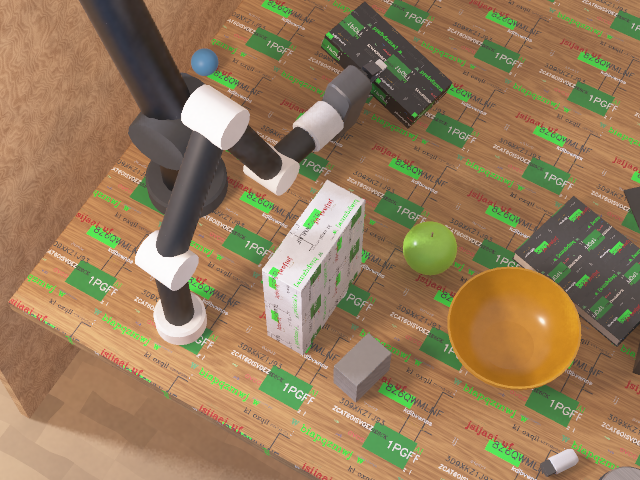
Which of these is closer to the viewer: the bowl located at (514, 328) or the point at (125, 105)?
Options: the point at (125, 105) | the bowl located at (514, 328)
the bowl located at (514, 328)

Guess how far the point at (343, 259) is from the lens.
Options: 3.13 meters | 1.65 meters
1.65 meters

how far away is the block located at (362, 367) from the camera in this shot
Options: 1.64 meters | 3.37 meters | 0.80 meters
1.64 meters

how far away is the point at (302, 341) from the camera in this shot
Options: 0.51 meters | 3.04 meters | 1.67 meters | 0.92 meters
1.67 meters

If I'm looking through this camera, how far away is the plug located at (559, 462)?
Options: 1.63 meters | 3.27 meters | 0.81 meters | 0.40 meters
1.63 meters

